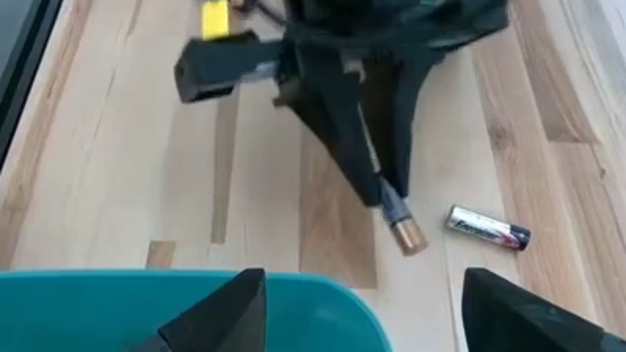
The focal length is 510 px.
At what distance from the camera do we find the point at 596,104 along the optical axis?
0.39 m

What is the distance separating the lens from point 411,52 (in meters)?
0.27

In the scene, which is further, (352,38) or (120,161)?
(120,161)

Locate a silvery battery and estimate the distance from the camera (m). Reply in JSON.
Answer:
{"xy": [490, 228], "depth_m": 0.308}

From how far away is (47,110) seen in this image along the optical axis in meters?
0.35

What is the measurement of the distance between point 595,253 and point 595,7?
0.830 feet

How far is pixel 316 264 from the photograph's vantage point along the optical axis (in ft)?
0.98

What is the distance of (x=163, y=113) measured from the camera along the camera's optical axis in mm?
352

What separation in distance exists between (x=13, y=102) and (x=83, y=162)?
0.07 meters

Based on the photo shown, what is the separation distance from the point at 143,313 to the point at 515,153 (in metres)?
0.27

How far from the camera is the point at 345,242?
30.8cm

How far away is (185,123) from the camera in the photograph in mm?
349

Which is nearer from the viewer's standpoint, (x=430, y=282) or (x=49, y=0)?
(x=430, y=282)

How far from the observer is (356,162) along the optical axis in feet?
0.87

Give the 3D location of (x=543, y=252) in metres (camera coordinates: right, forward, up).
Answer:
(0.145, 0.314, -0.048)

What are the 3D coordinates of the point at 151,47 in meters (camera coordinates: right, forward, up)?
(-0.121, 0.386, 0.095)

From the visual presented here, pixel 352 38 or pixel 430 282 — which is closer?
pixel 352 38

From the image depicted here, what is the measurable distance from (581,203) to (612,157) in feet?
0.17
